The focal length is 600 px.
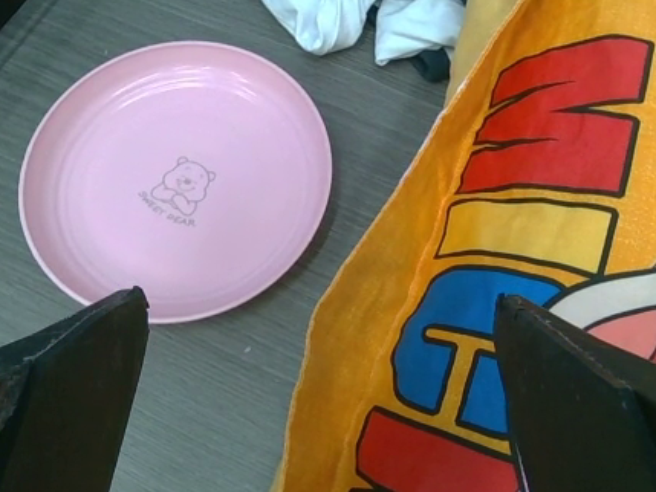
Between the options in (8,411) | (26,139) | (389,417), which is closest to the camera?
(8,411)

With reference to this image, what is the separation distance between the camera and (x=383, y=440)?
0.729 ft

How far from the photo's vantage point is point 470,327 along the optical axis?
218mm

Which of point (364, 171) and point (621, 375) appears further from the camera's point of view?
point (364, 171)

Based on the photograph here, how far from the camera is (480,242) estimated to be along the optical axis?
0.234 m

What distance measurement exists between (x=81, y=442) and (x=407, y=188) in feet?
0.521

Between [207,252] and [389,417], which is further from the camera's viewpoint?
[207,252]

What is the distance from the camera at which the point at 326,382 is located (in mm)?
225

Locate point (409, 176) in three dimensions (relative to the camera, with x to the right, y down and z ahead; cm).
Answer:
(3.2, -2.7, 23.4)

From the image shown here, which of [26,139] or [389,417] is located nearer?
[389,417]

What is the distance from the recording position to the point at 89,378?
0.371ft

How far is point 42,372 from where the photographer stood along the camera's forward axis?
0.095 meters

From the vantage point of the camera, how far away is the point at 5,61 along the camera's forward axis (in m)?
0.444

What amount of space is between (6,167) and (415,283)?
0.314 meters

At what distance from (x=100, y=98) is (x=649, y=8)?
0.334m

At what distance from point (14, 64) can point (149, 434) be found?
0.293 metres

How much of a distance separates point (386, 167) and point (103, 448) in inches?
12.36

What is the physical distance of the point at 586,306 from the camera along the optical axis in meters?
0.207

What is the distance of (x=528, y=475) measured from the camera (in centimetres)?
12.4

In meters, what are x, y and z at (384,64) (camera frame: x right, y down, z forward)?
(0.041, -0.132, 0.435)

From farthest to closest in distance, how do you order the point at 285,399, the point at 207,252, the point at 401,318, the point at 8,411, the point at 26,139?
the point at 26,139, the point at 207,252, the point at 285,399, the point at 401,318, the point at 8,411

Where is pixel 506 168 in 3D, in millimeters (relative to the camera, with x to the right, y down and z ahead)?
(74, -32, 247)

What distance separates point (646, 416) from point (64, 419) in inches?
3.59
